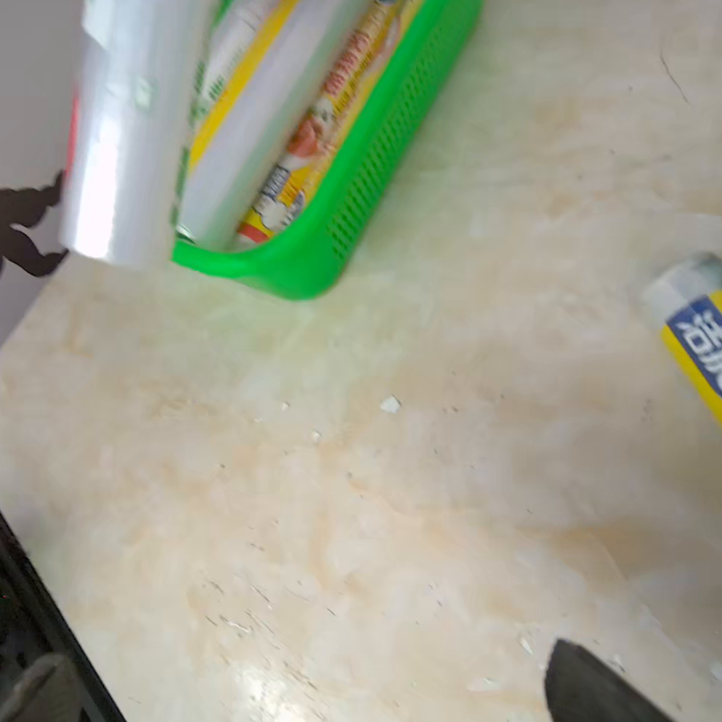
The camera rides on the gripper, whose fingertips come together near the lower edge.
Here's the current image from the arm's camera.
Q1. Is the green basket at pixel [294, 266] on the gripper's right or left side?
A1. My answer: left.

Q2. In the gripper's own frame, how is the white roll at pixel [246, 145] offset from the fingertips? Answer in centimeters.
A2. Go 4.9 centimeters to the left, 8.3 centimeters up and 33.2 centimeters forward.

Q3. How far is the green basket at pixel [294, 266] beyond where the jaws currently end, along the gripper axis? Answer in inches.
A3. That'd be 10.3 inches.

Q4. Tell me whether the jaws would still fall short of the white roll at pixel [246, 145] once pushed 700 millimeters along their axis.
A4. nope

